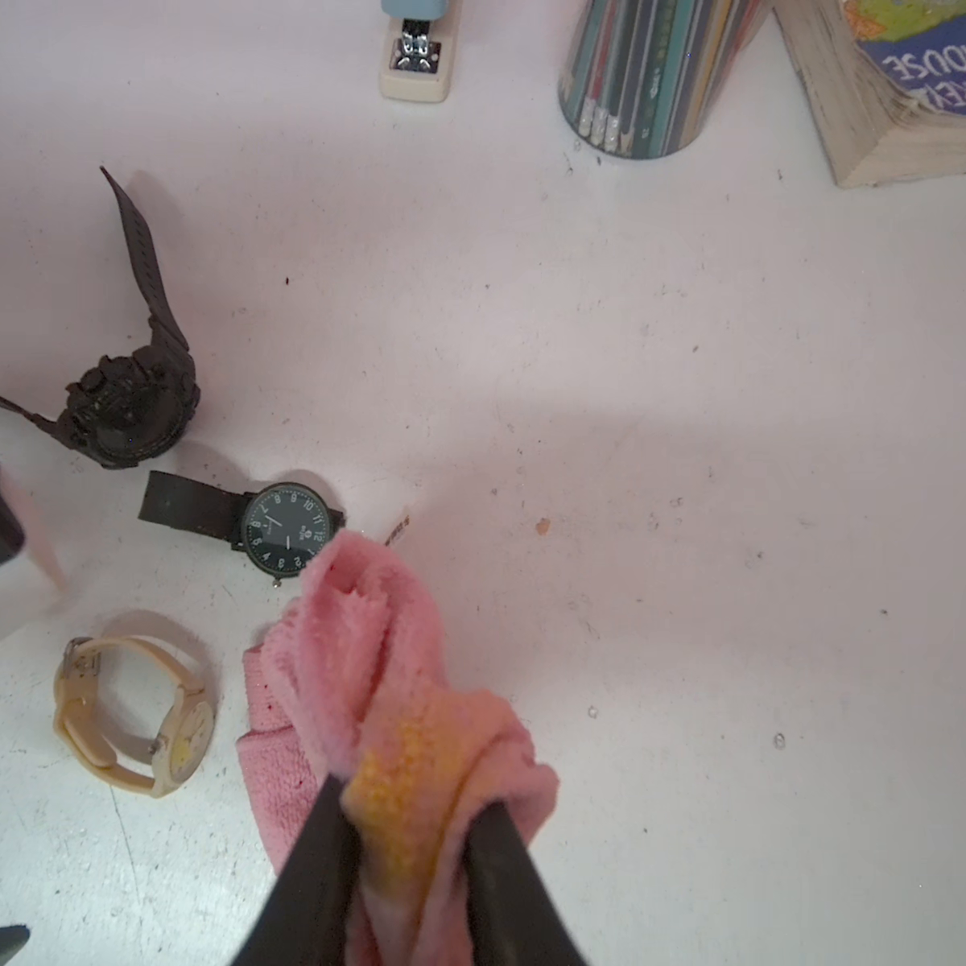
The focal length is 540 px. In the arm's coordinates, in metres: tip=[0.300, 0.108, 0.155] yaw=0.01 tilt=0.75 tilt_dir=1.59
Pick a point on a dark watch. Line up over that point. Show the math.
Dark watch: pixel (286, 529)
Going straight down, the gripper lands at: (415, 791)
Error right in the image ~ -0.058 m
Error up in the image ~ 0.071 m
Image right, in the arm's axes = (cos(yaw), sin(yaw)) = (cos(0.01), sin(0.01)) = (1.000, 0.010)
Image up, in the arm's axes = (-sin(yaw), cos(yaw)) = (-0.010, 1.000)
Move = error right * image right + error up * image up = -0.058 * (1.000, 0.010) + 0.071 * (-0.010, 1.000) = (-0.059, 0.070) m
Goal = tip + move = (0.300, 0.108) + (-0.059, 0.070) = (0.241, 0.178) m
Distance to move = sqrt((-0.059)**2 + 0.070**2) = 0.092 m
Lined up before the move (within 0.02 m)? 0.092 >= 0.02, so no
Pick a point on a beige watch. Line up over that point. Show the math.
Beige watch: pixel (182, 734)
Going straight down, the gripper lands at: (415, 791)
Error right in the image ~ -0.092 m
Error up in the image ~ -0.008 m, after correcting for the viewing angle (in raw pixels, the point is above the landing spot)
Image right, in the arm's axes = (cos(yaw), sin(yaw)) = (cos(0.01), sin(0.01)) = (1.000, 0.010)
Image up, in the arm's axes = (-sin(yaw), cos(yaw)) = (-0.010, 1.000)
Move = error right * image right + error up * image up = -0.092 * (1.000, 0.010) + (-0.008) * (-0.010, 1.000) = (-0.092, -0.009) m
Goal = tip + move = (0.300, 0.108) + (-0.092, -0.009) = (0.208, 0.099) m
Distance to move = sqrt((-0.092)**2 + (-0.009)**2) = 0.092 m
Lined up before the move (within 0.02 m)? 0.092 >= 0.02, so no
